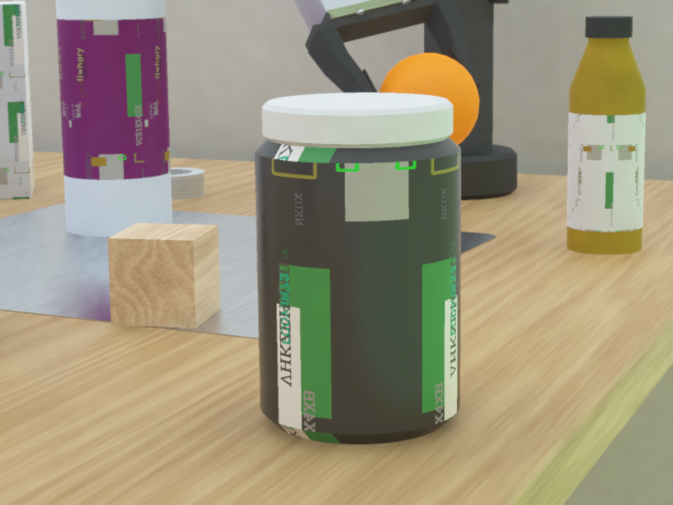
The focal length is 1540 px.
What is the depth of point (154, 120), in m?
1.081
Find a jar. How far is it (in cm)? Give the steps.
Position in the image: (358, 266)
Edges: (357, 93), (357, 443)
Apparent span = 443 - 93 = 350 px
Actual span ≈ 14.6 cm
Distance from the camera = focal length · actual span / apparent span = 1540 · 14.6 / 350 = 64.2 cm
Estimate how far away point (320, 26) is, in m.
0.973
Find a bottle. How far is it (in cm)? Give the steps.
Position in the image: (606, 143)
Edges: (604, 254), (609, 16)
Apparent span = √((609 - 604)² + (254 - 16)²) = 238 px
Actual span ≈ 15.2 cm
Distance from the camera = focal length · actual span / apparent span = 1540 · 15.2 / 238 = 98.4 cm
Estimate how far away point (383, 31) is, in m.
1.008
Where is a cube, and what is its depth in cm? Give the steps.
Position in the image: (164, 274)
Edges: (109, 275), (219, 275)
Apparent span = 219 - 109 = 110 px
Actual span ≈ 6.3 cm
Distance from the camera = focal length · actual span / apparent span = 1540 · 6.3 / 110 = 88.2 cm
